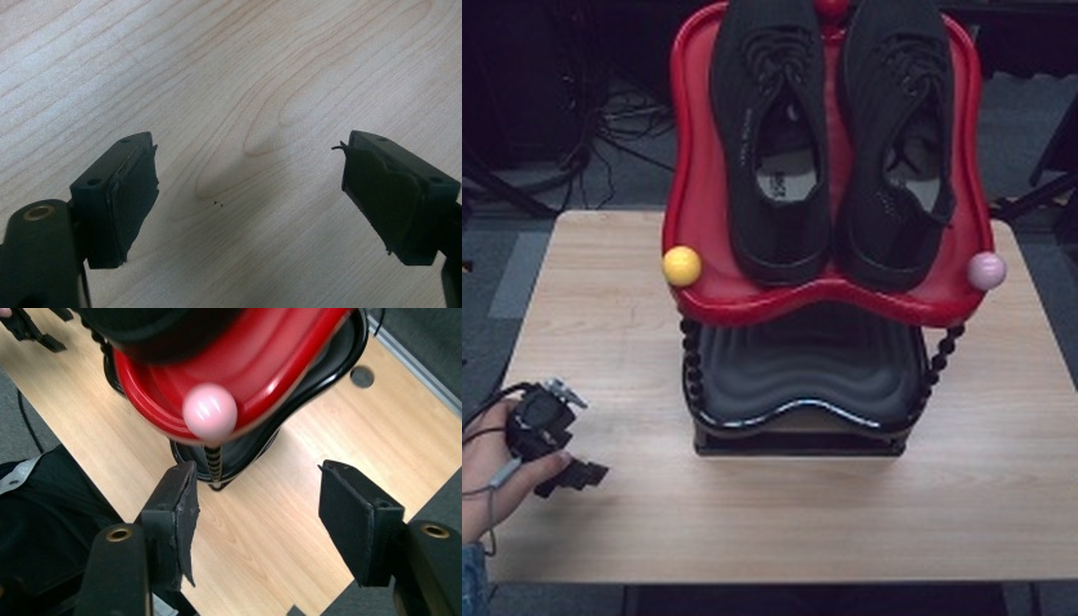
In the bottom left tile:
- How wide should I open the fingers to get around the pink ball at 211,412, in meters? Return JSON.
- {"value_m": 0.033}
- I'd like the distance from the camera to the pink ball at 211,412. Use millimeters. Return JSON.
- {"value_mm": 151}
